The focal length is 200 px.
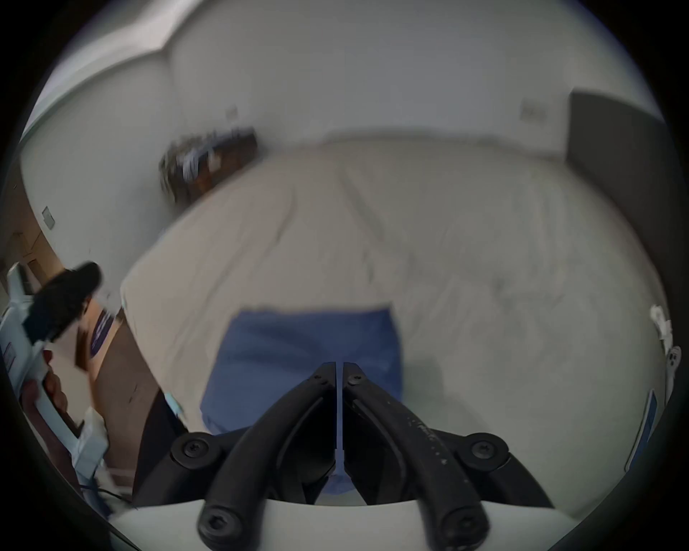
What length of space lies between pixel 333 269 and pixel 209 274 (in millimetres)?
284

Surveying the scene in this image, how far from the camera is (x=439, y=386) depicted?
172 mm

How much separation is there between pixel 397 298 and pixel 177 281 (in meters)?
0.506

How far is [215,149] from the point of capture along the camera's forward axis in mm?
1022

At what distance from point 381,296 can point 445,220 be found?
0.191 meters

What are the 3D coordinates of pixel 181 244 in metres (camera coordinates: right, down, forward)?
(-0.546, -0.106, 0.532)

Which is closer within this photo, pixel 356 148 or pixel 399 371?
pixel 399 371

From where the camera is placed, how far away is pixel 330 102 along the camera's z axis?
1.019m

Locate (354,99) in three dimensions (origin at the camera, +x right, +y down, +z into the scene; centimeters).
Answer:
(6.2, -110.7, 96.2)

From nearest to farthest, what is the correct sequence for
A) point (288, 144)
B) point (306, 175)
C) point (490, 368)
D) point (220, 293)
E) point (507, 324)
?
point (490, 368) < point (507, 324) < point (220, 293) < point (306, 175) < point (288, 144)

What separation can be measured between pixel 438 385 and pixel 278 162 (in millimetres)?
955

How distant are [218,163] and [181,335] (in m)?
1.394

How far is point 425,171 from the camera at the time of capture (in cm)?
45.9

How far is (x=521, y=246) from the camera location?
251mm

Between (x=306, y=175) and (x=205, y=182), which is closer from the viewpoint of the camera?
(x=306, y=175)

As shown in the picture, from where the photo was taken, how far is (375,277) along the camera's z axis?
277 mm

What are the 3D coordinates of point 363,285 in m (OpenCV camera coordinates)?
(0.025, 0.012, 0.273)

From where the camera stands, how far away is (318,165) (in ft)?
2.050

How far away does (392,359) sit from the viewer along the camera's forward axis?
7.72 inches

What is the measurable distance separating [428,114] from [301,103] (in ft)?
2.823

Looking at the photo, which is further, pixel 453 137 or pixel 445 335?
pixel 453 137

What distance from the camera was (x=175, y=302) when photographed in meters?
0.352

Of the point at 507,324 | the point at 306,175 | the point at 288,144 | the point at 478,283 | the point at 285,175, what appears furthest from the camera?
the point at 288,144
